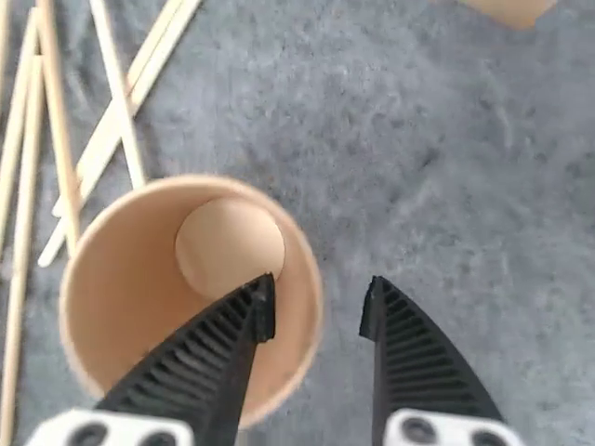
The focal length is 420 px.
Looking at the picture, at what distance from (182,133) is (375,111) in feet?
0.303

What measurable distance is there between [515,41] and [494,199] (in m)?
0.075

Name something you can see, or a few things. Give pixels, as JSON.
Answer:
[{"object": "upright cup", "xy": [159, 280]}]

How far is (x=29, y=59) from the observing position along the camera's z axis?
19.1 cm

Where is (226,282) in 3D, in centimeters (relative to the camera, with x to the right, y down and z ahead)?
(-3.8, 2.8, 19.9)

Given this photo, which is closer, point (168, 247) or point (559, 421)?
point (168, 247)

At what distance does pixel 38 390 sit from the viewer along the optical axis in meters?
0.214

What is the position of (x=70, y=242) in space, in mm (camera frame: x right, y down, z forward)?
(-114, 9, 203)

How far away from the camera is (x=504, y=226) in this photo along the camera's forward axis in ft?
0.681

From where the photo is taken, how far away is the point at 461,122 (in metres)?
0.202

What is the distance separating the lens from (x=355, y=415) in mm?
218

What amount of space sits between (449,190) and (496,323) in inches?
2.86

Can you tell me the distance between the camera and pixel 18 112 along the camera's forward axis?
19.3cm

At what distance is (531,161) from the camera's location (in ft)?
0.670

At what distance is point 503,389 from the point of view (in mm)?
218

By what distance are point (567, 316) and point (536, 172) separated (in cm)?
7.6
